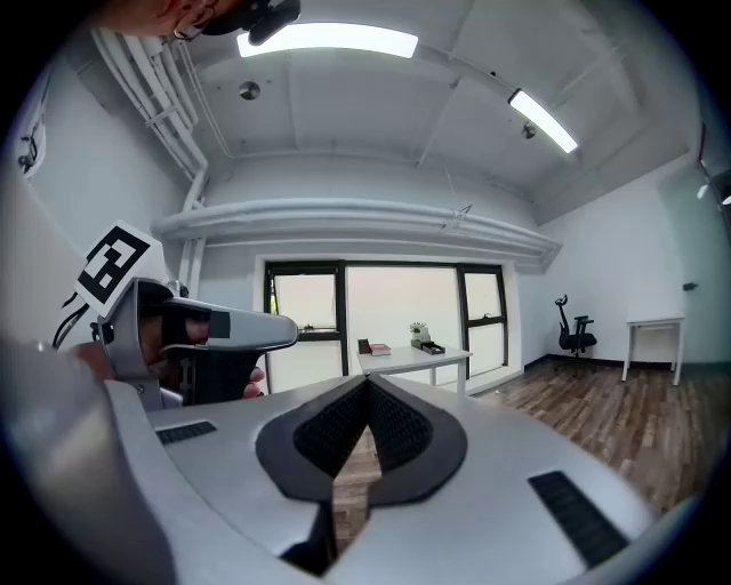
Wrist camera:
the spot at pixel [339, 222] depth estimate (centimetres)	154
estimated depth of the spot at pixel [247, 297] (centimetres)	158
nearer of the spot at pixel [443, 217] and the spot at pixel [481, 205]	spot at pixel [443, 217]
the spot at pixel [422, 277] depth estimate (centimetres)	231
